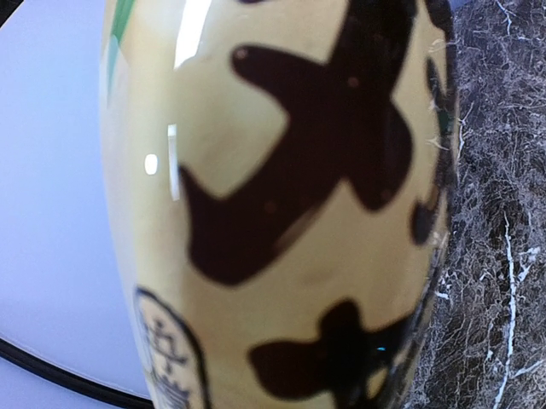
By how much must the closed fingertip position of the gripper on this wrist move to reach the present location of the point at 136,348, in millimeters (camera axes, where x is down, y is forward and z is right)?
(261, 457, -289)

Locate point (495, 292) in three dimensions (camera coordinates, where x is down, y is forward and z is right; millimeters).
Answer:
(100, 254, 264)

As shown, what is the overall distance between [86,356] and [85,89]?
586 mm

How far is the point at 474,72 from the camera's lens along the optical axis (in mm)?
404

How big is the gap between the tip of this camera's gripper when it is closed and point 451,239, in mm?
356

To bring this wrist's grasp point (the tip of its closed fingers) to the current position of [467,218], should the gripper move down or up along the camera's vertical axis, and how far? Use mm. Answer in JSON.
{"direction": "up", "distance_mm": 36}

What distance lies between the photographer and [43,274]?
477 millimetres

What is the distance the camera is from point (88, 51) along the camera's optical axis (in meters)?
0.522

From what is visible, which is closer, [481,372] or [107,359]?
[481,372]

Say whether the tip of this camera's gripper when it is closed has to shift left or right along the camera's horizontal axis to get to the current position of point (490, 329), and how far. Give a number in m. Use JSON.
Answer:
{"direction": "right", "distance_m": 0.248}

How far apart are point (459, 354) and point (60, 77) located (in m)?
0.854

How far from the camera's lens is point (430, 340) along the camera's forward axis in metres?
0.300

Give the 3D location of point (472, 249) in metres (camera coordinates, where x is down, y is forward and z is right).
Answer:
(0.056, 0.308, 0.264)

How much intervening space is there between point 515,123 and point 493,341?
0.982ft

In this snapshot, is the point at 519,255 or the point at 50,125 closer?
the point at 519,255

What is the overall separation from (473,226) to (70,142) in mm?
731

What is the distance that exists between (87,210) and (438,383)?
2.173ft

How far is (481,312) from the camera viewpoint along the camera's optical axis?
0.848ft

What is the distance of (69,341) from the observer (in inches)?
19.18

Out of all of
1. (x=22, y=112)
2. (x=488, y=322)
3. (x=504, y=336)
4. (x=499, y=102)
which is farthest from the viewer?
(x=22, y=112)

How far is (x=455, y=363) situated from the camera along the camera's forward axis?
0.835ft

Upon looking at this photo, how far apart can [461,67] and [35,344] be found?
1.057 meters

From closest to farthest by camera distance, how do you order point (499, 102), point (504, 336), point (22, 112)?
1. point (504, 336)
2. point (499, 102)
3. point (22, 112)

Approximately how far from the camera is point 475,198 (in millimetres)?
332

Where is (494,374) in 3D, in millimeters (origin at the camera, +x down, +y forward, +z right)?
(179, 207, 242)

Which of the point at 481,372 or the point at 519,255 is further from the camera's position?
the point at 519,255

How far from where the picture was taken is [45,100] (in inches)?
19.04
